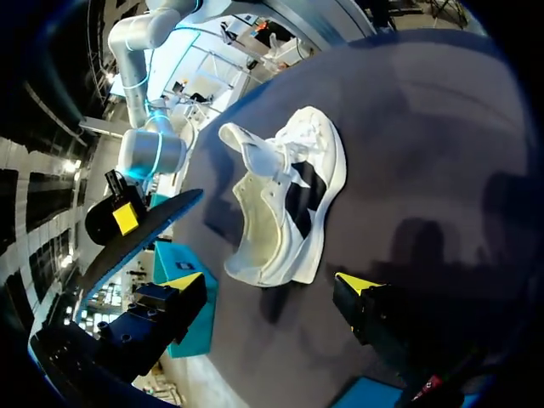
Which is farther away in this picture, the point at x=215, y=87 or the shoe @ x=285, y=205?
point at x=215, y=87
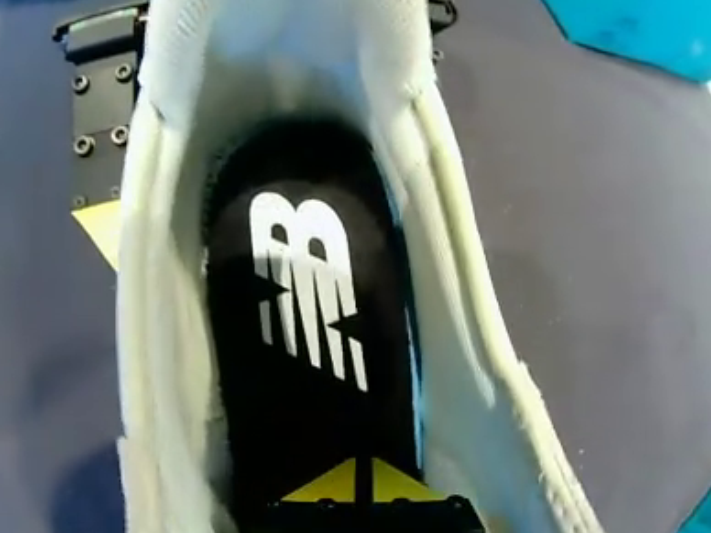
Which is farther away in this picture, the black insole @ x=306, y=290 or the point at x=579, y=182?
point at x=579, y=182
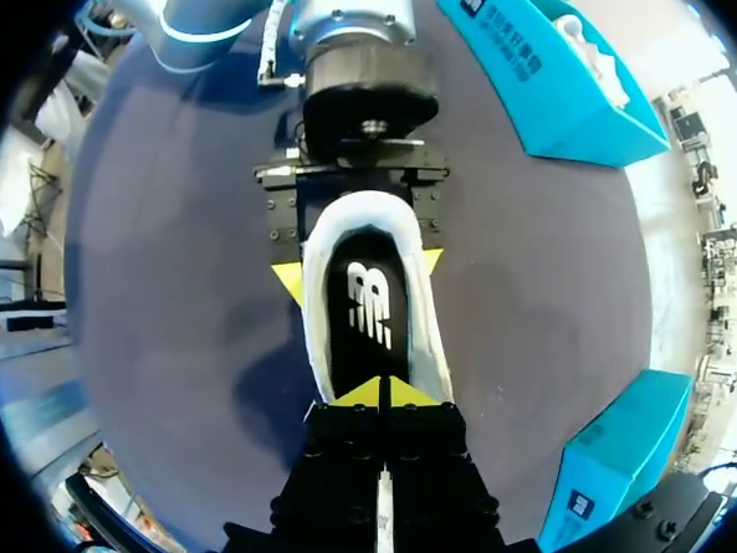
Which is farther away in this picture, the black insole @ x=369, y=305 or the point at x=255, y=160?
point at x=255, y=160
